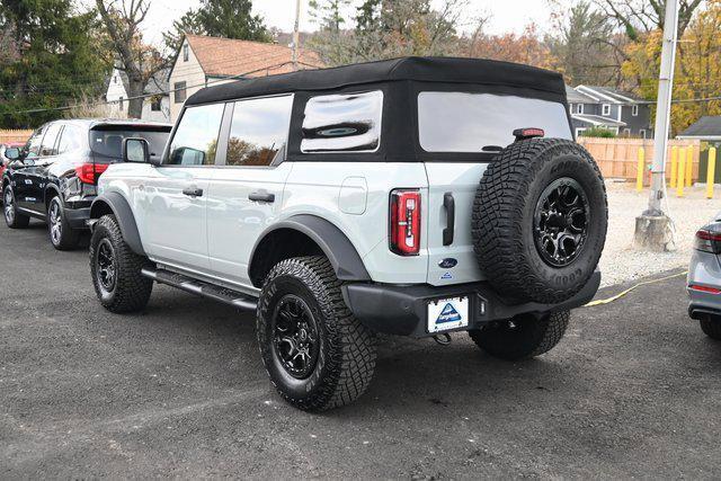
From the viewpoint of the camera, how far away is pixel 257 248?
4.25 meters

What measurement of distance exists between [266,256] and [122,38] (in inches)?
1713

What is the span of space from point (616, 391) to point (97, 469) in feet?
10.2

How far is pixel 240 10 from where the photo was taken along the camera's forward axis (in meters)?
55.4

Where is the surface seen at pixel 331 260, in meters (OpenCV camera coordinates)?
(-0.15, 0.11, 3.62)

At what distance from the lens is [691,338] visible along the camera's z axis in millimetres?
5484

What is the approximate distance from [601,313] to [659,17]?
37188 millimetres

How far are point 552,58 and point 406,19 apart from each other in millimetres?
25731

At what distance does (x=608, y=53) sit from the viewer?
198 feet

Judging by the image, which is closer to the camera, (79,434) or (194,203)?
(79,434)

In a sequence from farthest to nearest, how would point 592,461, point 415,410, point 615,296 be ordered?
point 615,296 → point 415,410 → point 592,461

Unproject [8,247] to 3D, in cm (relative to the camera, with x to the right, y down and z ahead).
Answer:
(-504, 10, 960)

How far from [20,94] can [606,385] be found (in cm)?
3736

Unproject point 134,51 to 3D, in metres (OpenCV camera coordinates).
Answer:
(-15.42, -12.92, 45.75)

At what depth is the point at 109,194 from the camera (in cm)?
607

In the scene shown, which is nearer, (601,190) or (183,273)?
(601,190)

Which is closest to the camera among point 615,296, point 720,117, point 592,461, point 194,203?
point 592,461

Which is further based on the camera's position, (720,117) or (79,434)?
(720,117)

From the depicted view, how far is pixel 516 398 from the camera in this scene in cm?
416

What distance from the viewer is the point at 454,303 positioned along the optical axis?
3566 mm

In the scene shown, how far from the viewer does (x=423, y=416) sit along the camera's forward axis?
386cm

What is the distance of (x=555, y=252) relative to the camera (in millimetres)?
3637

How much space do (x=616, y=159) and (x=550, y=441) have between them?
82.0 feet
